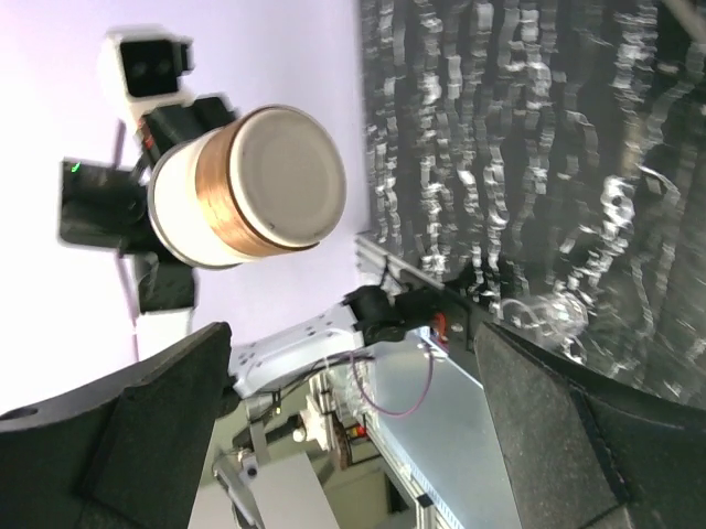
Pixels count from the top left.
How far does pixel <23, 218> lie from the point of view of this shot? 70.8 cm
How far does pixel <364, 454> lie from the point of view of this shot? 243.7 cm
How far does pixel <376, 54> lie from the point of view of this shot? 72.6 cm
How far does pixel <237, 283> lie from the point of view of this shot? 89.9 cm
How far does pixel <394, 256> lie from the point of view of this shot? 82.8 cm
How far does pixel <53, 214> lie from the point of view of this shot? 72.2 cm
